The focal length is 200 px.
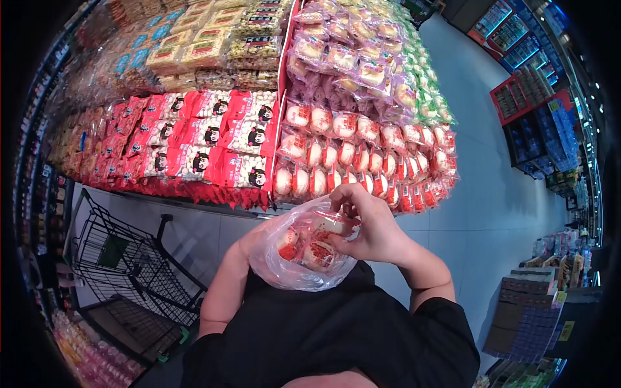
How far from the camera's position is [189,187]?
42.0 centimetres

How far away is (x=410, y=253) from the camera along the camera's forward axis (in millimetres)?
270

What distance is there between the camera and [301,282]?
243 millimetres

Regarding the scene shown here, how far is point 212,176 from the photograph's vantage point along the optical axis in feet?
1.144

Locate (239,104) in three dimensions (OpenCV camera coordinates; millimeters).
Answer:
(-169, -194, 386)

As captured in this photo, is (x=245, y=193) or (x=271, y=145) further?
(x=245, y=193)

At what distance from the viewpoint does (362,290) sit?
0.293 meters

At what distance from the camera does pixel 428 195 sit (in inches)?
19.35

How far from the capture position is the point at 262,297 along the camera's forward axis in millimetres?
287

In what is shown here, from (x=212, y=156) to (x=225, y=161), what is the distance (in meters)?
0.038

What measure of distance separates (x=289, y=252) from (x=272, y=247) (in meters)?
0.112

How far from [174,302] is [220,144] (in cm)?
109.5

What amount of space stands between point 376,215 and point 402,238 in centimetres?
6.8

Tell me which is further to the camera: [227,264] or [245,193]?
[245,193]

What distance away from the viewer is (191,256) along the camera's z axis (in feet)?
4.213

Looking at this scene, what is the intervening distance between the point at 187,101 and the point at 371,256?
0.489m

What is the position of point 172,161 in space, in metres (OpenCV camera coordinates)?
(-0.306, -0.065, 0.339)

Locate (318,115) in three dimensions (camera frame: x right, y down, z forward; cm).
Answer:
(0.5, -18.6, 45.7)

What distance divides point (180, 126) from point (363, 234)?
419 mm

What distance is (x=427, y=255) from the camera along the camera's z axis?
0.972ft
